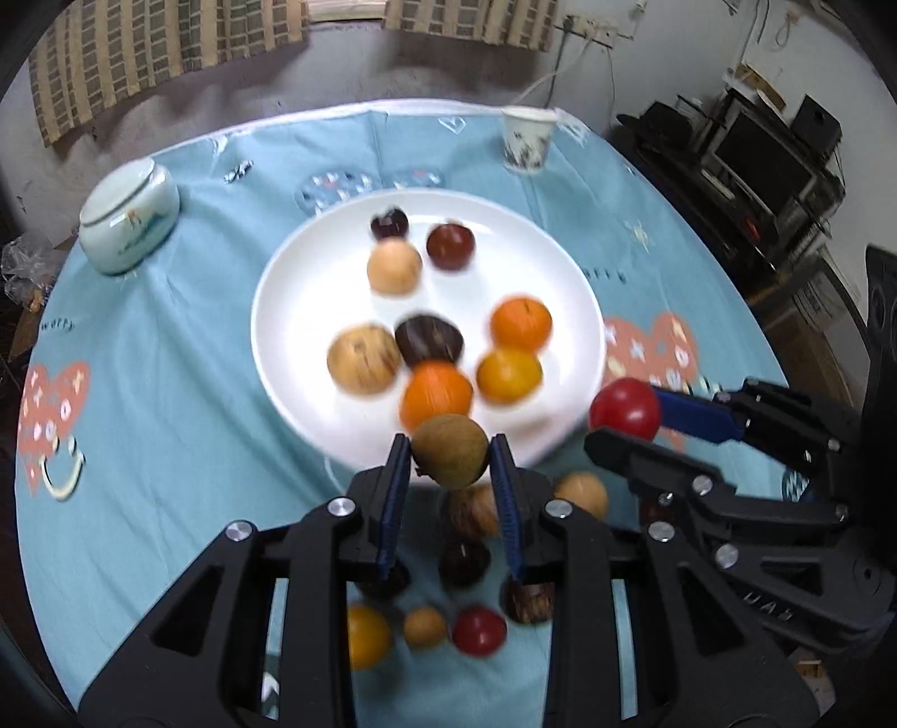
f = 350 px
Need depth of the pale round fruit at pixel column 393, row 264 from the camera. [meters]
Estimated at 0.242 m.
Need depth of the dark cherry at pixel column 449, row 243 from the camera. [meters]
Estimated at 0.257 m.
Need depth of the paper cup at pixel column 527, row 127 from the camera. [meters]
Estimated at 0.335 m.
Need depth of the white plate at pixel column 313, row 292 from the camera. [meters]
Estimated at 0.247 m.
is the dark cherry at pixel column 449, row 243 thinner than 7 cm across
yes
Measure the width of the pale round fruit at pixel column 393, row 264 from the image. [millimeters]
Around 41 mm across.
